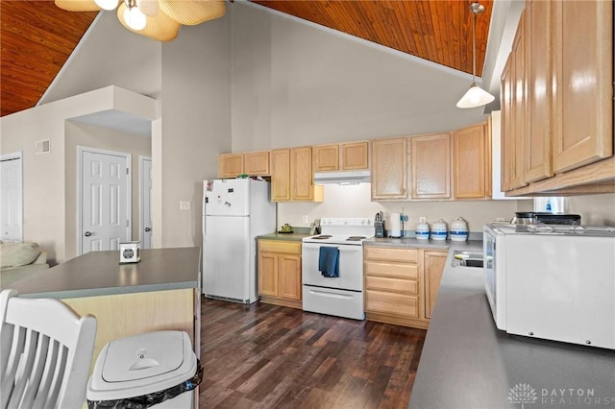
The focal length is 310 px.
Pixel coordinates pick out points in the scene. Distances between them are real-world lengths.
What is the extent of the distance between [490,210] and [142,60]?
475 centimetres

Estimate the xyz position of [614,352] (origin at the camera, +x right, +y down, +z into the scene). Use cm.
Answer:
(89, 43, 89)

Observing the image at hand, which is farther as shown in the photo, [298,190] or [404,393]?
[298,190]

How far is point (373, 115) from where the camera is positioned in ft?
13.5

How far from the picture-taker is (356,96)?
4223mm

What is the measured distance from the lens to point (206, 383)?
2.30m

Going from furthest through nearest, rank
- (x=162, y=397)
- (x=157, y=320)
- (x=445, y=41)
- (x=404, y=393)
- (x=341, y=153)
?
(x=341, y=153), (x=445, y=41), (x=404, y=393), (x=157, y=320), (x=162, y=397)

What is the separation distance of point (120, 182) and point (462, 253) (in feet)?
15.4

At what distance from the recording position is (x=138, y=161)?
16.1 feet

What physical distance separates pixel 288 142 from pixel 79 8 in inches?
110

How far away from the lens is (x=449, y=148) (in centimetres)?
343

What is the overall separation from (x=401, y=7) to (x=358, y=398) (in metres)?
3.23

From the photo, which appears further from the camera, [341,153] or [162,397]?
[341,153]

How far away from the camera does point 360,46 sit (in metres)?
4.14

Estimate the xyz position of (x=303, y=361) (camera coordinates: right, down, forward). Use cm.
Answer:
(-4, 134, 261)

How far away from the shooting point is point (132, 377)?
1.12m

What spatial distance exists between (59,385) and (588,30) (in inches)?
65.4

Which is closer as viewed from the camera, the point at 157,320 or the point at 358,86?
the point at 157,320

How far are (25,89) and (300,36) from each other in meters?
4.15

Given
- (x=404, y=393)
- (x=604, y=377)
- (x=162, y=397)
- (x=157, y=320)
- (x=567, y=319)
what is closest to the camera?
(x=604, y=377)

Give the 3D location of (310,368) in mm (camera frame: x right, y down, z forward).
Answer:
(27, 1337, 2504)

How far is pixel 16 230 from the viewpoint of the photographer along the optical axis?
15.0 ft

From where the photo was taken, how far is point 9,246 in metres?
3.81
